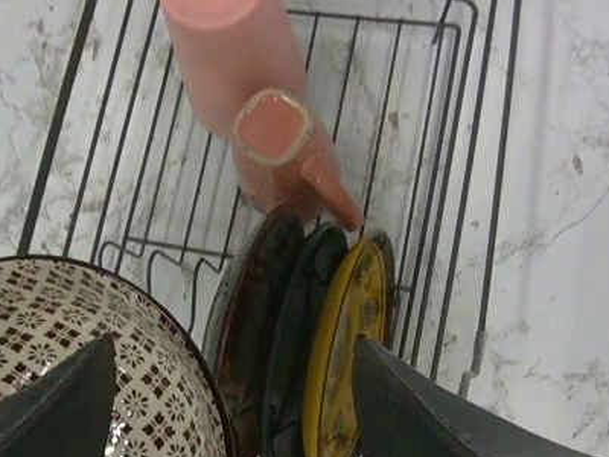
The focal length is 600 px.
the spot at (484, 197) camera depth	0.434 m
camera proximity the upright plates located at (318, 345) vs the bowl located at (151, 421)	the bowl
range the bowl located at (151, 421) to the tall pink cup located at (220, 9)	0.217 m
depth reading for the tall pink cup located at (220, 9)	0.313 m
measured distance the spot at (593, 148) to the upright plates located at (318, 345)	0.273 m
the spot at (98, 156) camera range	0.465 m
the spot at (99, 316) camera distance	0.181 m
